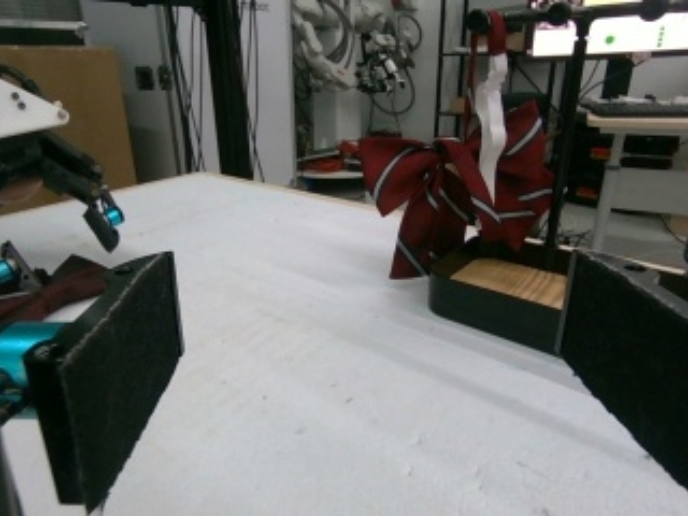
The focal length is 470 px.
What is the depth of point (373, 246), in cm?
44.3
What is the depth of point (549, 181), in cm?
34.2
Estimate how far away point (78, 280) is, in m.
0.350
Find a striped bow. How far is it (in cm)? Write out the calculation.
Position in the image: (420, 175)
Opposite edges: (379, 209), (547, 172)
Apparent span = sqrt((547 - 379)^2 + (209 - 172)^2) = 172 px
Actual span: about 12.6 cm
Distance from the camera = focal length * actual span / apparent span = 470 * 12.6 / 172 = 34.4 cm
